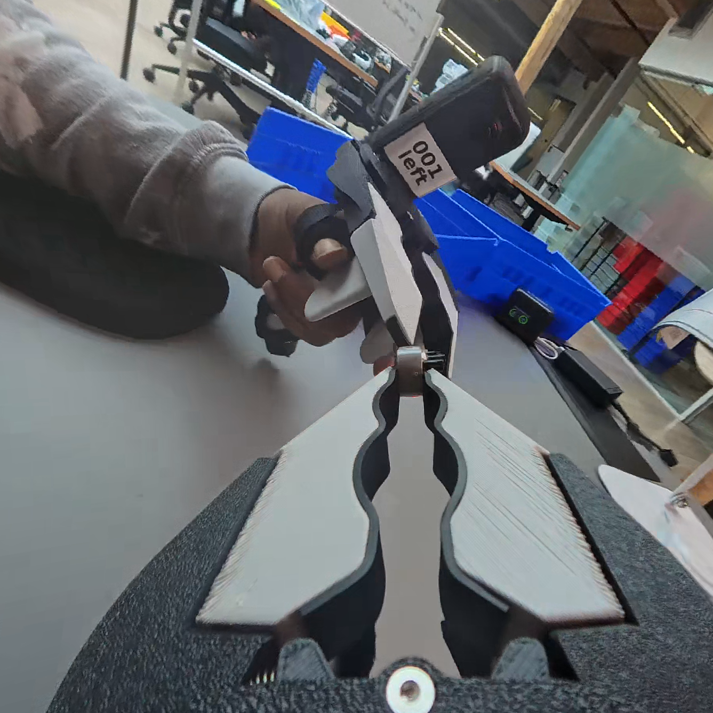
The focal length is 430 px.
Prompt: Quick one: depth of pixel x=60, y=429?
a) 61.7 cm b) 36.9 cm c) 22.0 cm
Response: c

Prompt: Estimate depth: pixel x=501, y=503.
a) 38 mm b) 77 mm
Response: b

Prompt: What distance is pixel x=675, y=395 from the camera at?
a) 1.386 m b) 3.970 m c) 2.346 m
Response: b

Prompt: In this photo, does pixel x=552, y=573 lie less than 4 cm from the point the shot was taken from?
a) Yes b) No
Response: b

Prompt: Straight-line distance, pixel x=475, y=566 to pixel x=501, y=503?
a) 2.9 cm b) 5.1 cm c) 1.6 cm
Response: c

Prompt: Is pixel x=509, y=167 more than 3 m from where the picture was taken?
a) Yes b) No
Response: a

